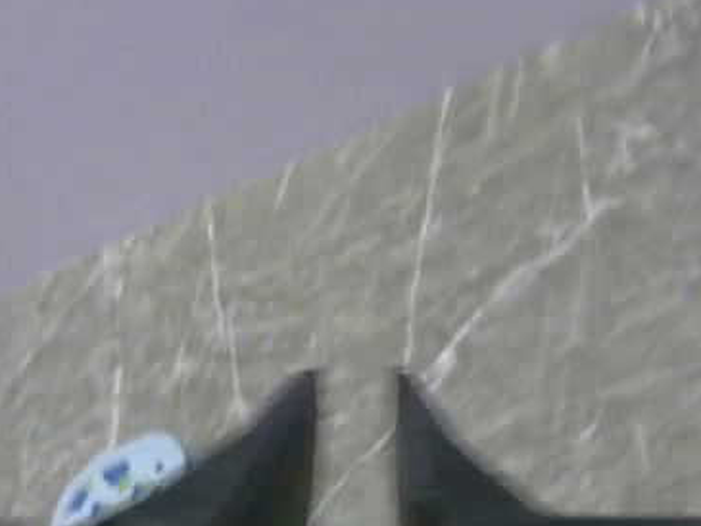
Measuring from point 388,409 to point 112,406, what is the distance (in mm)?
246

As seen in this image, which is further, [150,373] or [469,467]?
[150,373]

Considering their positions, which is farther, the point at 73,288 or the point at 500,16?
the point at 73,288

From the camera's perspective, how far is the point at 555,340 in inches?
17.08

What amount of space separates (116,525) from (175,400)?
0.498m

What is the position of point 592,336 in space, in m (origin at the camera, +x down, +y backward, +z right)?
(0.042, -0.423, 0.138)

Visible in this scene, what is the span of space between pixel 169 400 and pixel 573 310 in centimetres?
30.0

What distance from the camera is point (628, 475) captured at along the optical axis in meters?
0.363

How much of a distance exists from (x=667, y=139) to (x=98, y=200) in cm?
49.9

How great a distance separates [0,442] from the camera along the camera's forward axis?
2.057 feet

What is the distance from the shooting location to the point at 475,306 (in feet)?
1.573

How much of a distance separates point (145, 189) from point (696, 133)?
473 millimetres

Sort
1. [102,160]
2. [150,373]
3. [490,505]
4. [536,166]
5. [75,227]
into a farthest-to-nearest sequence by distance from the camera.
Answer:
[75,227]
[102,160]
[150,373]
[536,166]
[490,505]

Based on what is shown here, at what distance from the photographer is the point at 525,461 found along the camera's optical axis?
394mm

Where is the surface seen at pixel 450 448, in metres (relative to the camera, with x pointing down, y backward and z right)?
(0.025, -0.100, 0.013)

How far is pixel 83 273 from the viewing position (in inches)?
28.94

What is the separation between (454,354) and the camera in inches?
18.23

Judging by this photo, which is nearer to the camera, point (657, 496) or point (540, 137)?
point (657, 496)

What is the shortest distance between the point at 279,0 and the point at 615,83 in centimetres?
25.9

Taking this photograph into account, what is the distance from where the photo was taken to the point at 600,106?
54.1 centimetres

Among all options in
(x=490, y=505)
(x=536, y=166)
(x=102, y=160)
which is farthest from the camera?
(x=102, y=160)

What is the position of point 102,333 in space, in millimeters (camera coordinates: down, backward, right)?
(61, -657, -213)

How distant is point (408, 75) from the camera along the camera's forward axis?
0.636 metres
